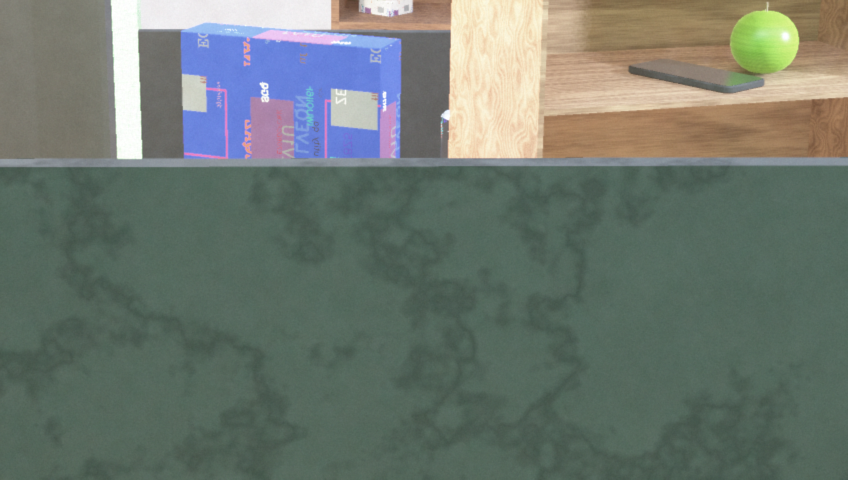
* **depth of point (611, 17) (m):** 1.95
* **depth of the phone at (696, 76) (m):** 1.80
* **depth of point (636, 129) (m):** 2.01
